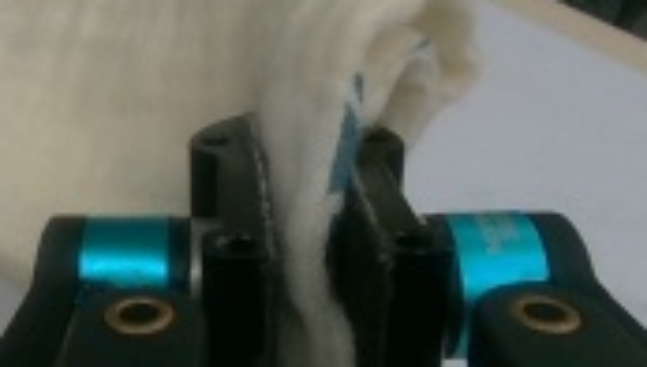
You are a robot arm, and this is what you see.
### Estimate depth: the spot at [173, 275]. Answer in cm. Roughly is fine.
around 8 cm

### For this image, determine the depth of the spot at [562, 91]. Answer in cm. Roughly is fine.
around 41 cm

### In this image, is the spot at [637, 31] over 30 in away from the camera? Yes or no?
yes

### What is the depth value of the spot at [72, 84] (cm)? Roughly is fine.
around 14 cm

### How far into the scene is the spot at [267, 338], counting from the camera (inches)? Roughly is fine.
around 3 in

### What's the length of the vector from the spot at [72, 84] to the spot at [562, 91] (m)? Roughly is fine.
around 0.31 m

